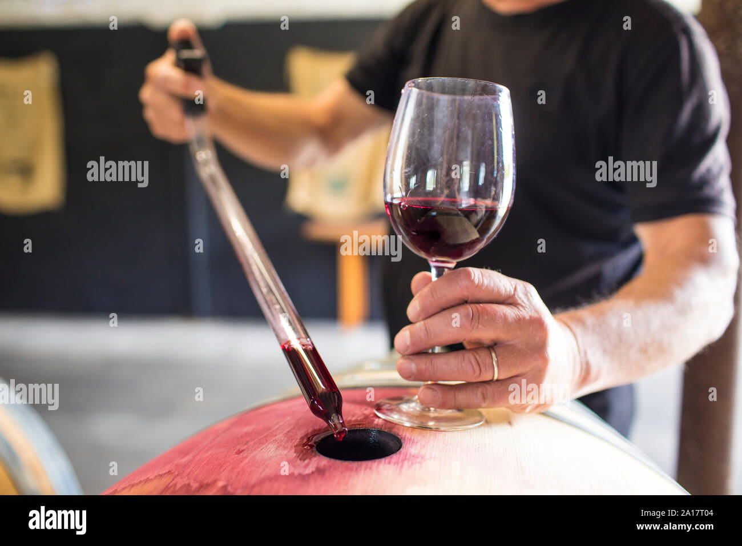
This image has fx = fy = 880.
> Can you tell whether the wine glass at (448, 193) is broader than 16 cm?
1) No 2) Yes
1) No
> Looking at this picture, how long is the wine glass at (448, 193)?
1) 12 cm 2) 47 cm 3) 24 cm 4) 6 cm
3) 24 cm
